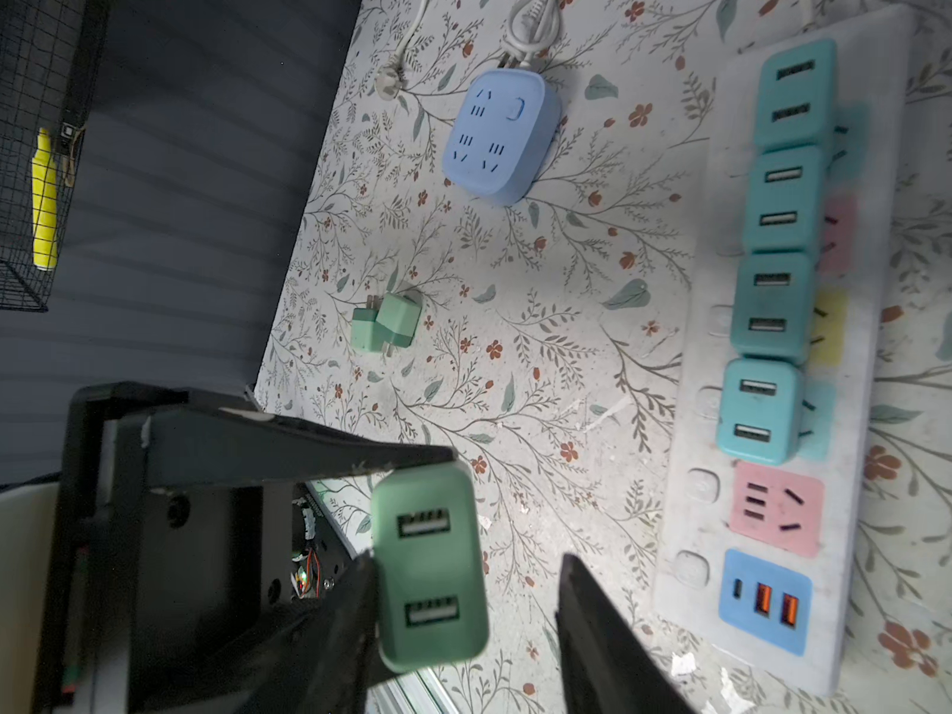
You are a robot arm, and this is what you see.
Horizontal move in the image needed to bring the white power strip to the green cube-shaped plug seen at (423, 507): left.
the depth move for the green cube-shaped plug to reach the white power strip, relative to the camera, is farther
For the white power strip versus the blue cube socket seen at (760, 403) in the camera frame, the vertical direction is down.
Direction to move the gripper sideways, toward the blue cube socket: right.
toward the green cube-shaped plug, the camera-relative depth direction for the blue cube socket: closer
